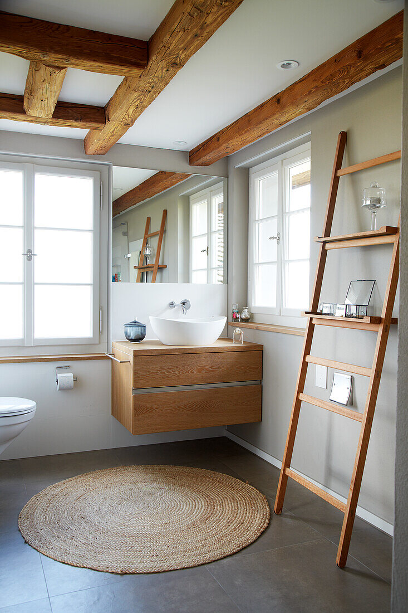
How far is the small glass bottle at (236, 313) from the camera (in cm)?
381.8
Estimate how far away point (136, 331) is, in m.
3.43
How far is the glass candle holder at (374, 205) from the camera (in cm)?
231.2
